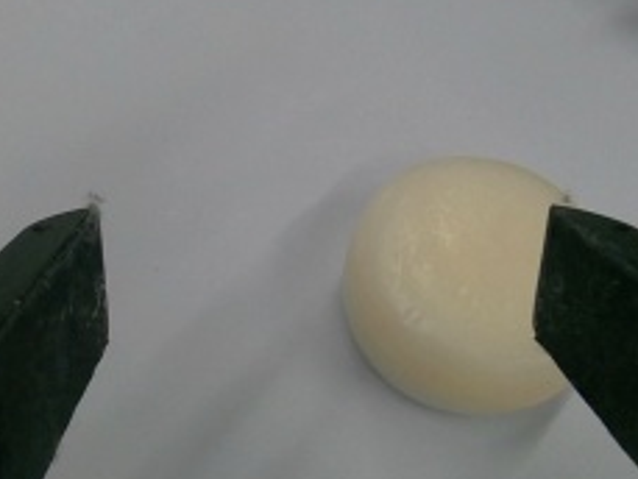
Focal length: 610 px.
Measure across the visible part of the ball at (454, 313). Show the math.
Actual size ≈ 6.6 cm
Edge pixels: (452, 157), (456, 410)
Size in the image = √((456 − 452)² + (410 − 157)²) = 253 px
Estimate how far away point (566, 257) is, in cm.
9.1
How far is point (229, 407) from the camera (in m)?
0.16
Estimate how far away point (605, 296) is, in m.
0.08
